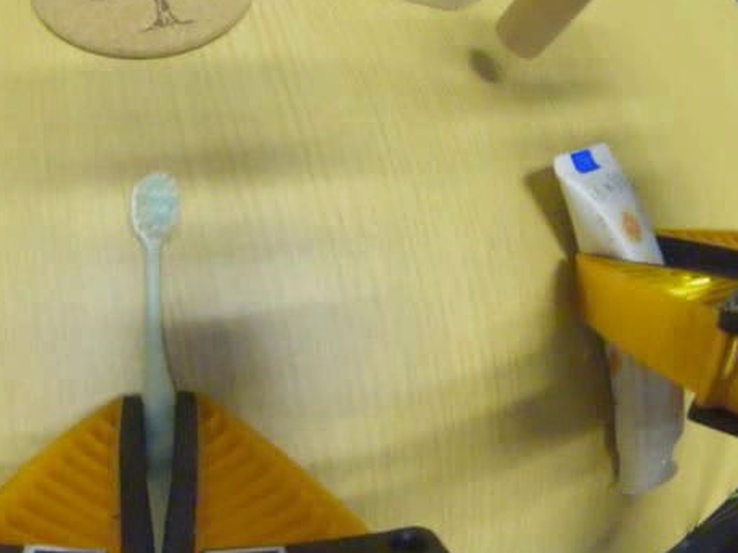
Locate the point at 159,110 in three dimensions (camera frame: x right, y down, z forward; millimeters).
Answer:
(-75, -70, 170)

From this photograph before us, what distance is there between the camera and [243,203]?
0.178 meters

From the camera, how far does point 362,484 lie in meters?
0.186

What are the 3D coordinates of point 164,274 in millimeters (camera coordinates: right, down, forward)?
(-69, 0, 165)

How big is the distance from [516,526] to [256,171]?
0.221 metres

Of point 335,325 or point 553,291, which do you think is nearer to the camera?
point 335,325

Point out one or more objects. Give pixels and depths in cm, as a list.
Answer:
- pale green toothbrush (151, 282): 16.1 cm

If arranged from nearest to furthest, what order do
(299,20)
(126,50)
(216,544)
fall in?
1. (216,544)
2. (126,50)
3. (299,20)

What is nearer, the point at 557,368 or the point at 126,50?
the point at 126,50

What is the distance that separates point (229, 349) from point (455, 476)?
0.116m

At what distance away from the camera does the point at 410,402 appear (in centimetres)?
19.5

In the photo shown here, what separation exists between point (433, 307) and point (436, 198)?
49 mm

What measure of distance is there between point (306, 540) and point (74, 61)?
19.8 centimetres

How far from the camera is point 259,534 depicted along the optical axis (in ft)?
0.303

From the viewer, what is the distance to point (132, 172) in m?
0.163

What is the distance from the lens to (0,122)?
0.145m

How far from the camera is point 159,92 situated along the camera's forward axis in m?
0.170

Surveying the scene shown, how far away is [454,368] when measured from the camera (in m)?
0.204
